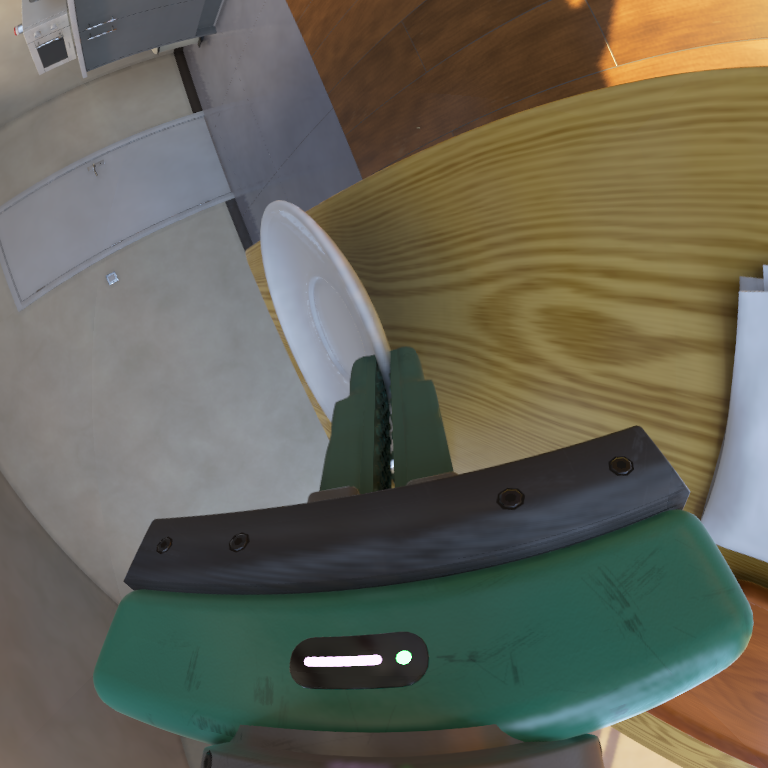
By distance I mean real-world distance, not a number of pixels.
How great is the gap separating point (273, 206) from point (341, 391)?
12.8cm

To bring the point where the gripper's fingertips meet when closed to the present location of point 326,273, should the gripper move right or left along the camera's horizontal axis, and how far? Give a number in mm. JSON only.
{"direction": "left", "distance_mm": 31}

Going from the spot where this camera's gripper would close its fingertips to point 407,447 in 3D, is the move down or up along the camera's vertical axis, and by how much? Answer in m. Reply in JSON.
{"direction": "down", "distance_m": 0.021}

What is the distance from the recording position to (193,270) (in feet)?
8.676

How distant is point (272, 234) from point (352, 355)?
8.7 centimetres

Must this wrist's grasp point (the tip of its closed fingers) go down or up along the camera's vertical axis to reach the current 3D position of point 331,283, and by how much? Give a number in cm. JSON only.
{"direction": "up", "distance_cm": 4.5}

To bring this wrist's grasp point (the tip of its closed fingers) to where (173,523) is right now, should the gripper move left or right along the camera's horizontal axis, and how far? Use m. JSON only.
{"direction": "left", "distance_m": 0.050}

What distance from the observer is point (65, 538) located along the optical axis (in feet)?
7.518

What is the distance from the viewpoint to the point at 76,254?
6.780ft

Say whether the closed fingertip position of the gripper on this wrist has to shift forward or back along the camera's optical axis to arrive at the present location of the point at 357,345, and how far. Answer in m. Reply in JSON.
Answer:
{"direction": "forward", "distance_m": 0.041}

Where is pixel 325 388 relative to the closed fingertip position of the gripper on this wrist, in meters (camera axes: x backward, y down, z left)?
(-0.111, 0.008, 0.044)

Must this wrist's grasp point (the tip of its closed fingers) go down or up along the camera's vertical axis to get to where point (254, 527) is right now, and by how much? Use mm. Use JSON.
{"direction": "down", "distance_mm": 33}

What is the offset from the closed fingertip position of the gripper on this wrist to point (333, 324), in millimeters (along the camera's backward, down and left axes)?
(-59, -30, 31)

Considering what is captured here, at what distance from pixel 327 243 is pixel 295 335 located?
0.143 m

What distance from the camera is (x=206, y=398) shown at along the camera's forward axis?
2912 mm

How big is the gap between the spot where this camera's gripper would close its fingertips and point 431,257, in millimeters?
63

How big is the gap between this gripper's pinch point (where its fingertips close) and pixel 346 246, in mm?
116

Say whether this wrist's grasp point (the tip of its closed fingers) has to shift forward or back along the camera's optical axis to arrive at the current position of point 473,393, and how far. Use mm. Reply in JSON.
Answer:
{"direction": "forward", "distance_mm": 48}

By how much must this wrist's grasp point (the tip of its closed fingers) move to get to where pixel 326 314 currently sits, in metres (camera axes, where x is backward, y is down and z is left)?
(-0.062, -0.036, 0.036)

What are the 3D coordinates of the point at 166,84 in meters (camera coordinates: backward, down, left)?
(-2.051, -2.555, 1.855)
